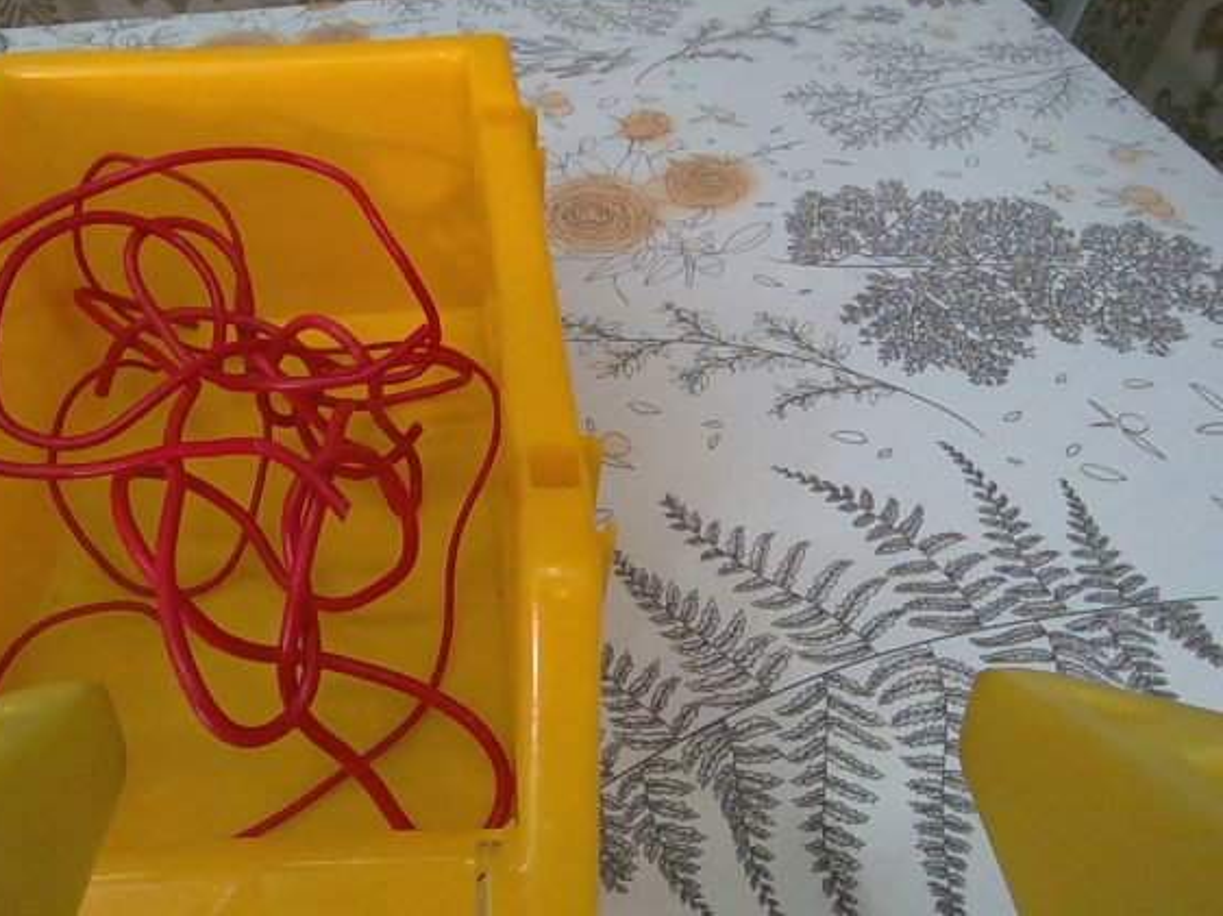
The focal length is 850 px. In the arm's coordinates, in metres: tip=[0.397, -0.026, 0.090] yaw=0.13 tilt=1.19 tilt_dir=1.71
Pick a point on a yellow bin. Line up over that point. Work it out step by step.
Yellow bin: pixel (549, 438)
Spot straight below the gripper: (546, 765)
Offset right in the image ≈ 0.002 m
Offset up in the image ≈ 0.037 m
Image right, in the arm's axes = (cos(yaw), sin(yaw)) = (cos(0.13), sin(0.13)) = (0.992, 0.130)
Image up, in the arm's axes = (-sin(yaw), cos(yaw)) = (-0.130, 0.992)
Move = offset right × image right + offset up × image up = 0.002 × (0.992, 0.130) + 0.037 × (-0.130, 0.992) = (-0.003, 0.037) m
New position = tip + move = (0.397, -0.026) + (-0.003, 0.037) = (0.394, 0.011) m
Distance to move = √((-0.003)² + 0.037²) = 0.037 m
Lined up already (within 0.02 m)? 0.037 ≥ 0.02, so no
